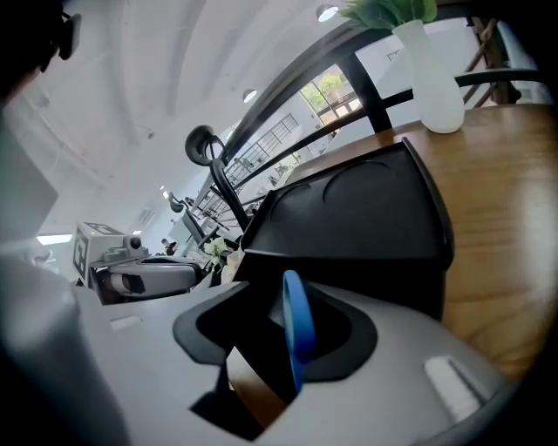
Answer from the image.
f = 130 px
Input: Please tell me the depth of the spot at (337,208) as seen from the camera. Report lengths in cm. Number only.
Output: 13.6
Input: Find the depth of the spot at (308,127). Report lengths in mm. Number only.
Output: 6195
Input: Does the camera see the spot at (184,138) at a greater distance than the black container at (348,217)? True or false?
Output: True
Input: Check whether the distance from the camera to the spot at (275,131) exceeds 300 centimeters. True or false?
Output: True
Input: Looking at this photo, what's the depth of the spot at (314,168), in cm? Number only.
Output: 38.0
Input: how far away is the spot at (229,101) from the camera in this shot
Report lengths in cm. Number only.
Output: 407.5
